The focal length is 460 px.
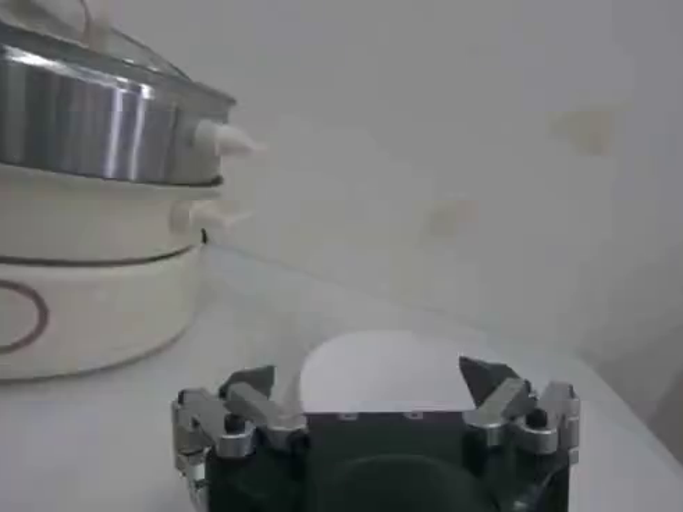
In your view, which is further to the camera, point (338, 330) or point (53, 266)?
point (338, 330)

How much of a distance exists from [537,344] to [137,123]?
2.129ft

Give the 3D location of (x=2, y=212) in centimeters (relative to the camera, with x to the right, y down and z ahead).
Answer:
(-20.0, -2.6, 27.3)

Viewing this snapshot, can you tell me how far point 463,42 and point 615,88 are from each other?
222mm

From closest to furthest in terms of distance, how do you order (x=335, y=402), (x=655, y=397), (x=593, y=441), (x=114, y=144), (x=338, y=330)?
1. (x=114, y=144)
2. (x=335, y=402)
3. (x=593, y=441)
4. (x=338, y=330)
5. (x=655, y=397)

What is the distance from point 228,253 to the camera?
0.731 meters

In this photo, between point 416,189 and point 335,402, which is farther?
point 416,189

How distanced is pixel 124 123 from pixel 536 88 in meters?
0.570

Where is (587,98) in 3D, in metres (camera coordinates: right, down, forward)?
(0.349, -0.223, 0.646)

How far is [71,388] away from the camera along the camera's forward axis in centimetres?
32.9

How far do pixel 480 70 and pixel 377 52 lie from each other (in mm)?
151

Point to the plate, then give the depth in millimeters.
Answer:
(373, 365), 464 millimeters

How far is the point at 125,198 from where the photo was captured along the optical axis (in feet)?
1.010

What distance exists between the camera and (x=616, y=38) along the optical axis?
2.055ft

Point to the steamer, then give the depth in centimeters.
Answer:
(41,106), 26.8 centimeters

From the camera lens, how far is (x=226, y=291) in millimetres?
581

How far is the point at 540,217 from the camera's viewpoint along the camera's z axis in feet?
2.246

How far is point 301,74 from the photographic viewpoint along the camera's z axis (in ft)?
2.273

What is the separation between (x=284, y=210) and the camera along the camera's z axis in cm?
73.2
